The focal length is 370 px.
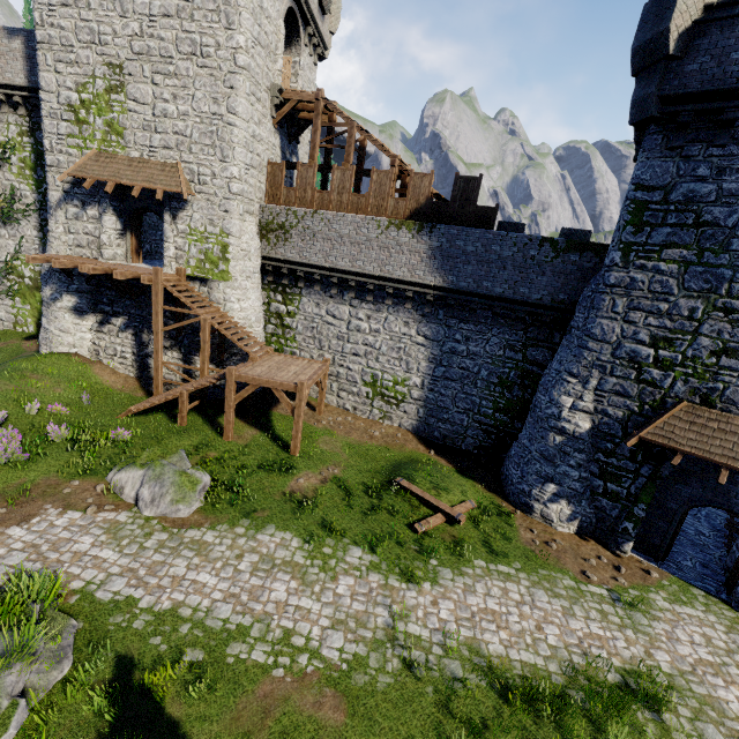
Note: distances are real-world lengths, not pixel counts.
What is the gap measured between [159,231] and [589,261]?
24329 mm

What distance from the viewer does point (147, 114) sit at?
651 inches

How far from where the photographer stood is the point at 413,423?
18875 mm

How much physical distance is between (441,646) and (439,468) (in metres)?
7.84

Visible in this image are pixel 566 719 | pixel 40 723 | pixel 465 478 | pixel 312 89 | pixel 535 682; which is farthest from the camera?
pixel 312 89

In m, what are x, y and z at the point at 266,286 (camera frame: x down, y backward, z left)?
(-4.61, -20.64, 5.77)

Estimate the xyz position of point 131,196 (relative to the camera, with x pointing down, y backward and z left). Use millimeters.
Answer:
(-8592, -18391, 11868)

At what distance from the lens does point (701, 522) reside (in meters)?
16.0

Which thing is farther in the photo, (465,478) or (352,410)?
(352,410)

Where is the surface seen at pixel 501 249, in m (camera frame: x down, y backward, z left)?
(-4.94, -15.27, -5.47)

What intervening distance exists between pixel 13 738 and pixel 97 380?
1562 centimetres

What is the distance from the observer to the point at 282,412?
1869cm

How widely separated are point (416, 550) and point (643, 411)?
887 cm

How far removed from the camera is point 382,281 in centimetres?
1762

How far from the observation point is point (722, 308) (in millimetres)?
10922

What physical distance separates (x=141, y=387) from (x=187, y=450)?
669 centimetres

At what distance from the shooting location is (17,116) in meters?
20.3

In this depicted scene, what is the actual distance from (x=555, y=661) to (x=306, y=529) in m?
7.34

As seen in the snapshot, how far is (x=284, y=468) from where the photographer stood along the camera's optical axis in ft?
47.1

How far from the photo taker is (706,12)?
395 inches

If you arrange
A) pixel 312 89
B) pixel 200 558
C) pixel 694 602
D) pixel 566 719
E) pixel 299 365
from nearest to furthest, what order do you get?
pixel 566 719, pixel 200 558, pixel 694 602, pixel 299 365, pixel 312 89

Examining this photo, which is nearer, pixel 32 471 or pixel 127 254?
pixel 32 471

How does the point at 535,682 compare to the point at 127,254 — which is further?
the point at 127,254
